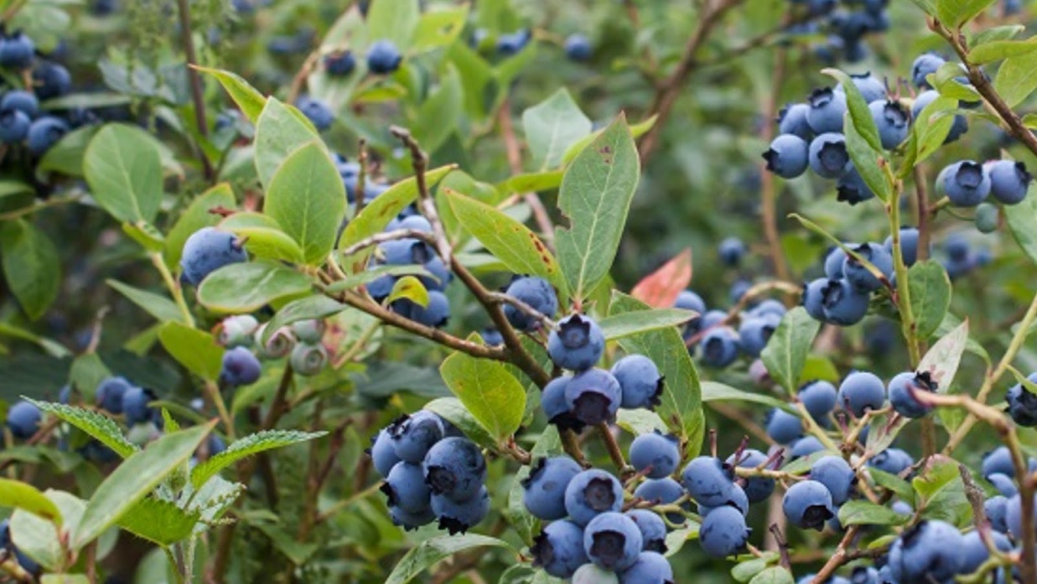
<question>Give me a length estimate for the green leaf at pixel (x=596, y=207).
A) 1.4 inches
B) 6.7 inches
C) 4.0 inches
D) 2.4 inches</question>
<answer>A) 1.4 inches</answer>
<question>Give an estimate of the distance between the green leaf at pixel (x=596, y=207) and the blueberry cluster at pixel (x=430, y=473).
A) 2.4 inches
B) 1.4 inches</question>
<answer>A) 2.4 inches</answer>
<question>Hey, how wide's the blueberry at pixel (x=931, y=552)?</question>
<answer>0.5 inches.</answer>
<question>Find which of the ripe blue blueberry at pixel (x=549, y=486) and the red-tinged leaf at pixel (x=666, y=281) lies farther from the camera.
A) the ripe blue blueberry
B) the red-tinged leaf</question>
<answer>B) the red-tinged leaf</answer>
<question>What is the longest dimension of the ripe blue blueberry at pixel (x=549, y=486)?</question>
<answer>0.5 inches.</answer>
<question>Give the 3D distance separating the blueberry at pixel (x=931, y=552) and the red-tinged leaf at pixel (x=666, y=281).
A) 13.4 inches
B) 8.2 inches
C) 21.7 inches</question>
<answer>B) 8.2 inches</answer>
